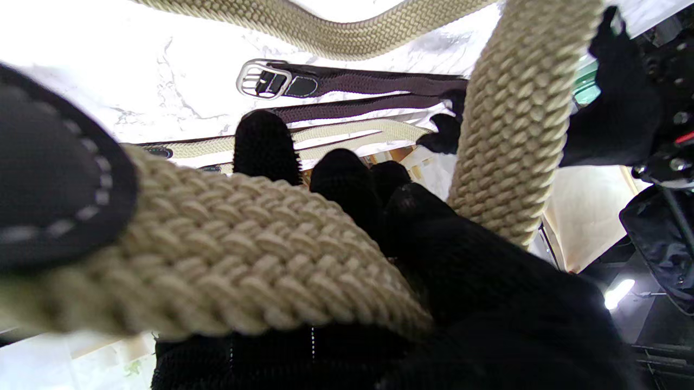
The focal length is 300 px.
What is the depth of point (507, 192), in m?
0.084
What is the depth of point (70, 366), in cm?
43.1
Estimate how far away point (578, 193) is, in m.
2.180
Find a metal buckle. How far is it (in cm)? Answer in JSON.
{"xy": [256, 65], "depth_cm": 24.7}
